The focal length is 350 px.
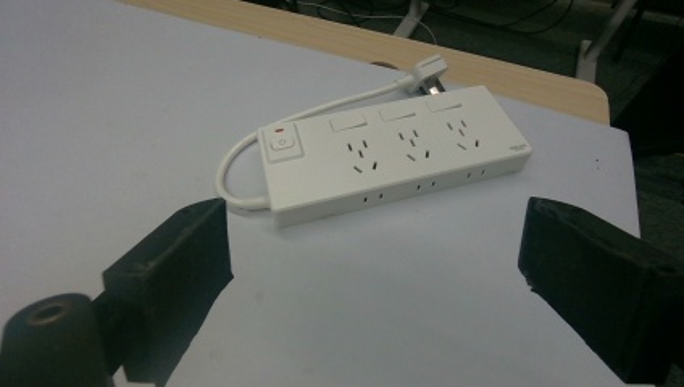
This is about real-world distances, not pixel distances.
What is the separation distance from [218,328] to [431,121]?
22.8cm

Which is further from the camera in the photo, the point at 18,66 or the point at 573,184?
the point at 18,66

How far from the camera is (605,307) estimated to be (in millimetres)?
69

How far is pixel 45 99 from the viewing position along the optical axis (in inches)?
13.89

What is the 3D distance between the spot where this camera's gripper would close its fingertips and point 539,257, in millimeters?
49

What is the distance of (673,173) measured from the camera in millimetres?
1109

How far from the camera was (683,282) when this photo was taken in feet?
0.190

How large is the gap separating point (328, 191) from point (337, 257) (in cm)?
4.9

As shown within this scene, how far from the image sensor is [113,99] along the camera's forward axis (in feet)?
1.156

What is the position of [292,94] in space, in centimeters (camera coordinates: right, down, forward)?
(-4.9, -10.0, 35.7)

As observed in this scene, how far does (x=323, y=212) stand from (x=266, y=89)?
0.546ft

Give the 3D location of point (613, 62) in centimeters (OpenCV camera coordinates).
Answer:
(112.2, -53.9, 143.3)

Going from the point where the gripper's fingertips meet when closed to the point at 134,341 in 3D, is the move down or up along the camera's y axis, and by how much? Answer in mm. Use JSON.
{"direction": "down", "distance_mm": 20}

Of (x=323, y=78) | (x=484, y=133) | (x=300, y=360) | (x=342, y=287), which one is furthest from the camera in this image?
(x=323, y=78)

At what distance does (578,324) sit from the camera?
7.7cm

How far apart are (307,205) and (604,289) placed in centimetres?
20.1

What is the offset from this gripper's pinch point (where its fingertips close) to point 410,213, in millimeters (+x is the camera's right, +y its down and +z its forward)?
(46, 10, 165)

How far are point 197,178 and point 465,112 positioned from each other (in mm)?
238

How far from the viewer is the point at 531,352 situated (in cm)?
22.0

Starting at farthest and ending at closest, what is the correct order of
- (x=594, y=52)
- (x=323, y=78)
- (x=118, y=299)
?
(x=594, y=52) → (x=323, y=78) → (x=118, y=299)

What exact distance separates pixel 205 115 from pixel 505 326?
1.016ft

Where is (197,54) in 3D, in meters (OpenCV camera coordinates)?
(-0.163, -0.157, 0.395)

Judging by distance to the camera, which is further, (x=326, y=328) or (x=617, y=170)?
(x=617, y=170)

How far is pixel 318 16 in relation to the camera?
166.3 centimetres

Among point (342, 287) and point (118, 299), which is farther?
point (342, 287)

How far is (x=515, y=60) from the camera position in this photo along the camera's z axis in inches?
57.73

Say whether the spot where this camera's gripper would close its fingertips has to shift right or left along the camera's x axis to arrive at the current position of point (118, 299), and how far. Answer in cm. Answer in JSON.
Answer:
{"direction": "left", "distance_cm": 4.8}
